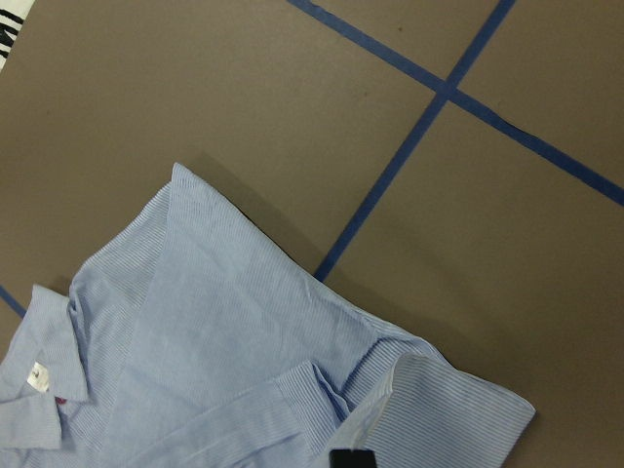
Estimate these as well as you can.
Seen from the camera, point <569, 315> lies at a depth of thirty-two centimetres.
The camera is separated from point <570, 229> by thirty-two centimetres.
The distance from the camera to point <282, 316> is thirty-seven centimetres.
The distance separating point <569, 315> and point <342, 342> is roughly seventeen centimetres.
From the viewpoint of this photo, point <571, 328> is thirty-two centimetres away.
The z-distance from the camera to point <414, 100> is thirty-five centimetres.
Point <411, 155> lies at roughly thirty-five centimetres from the camera.
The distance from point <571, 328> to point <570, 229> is seven centimetres.
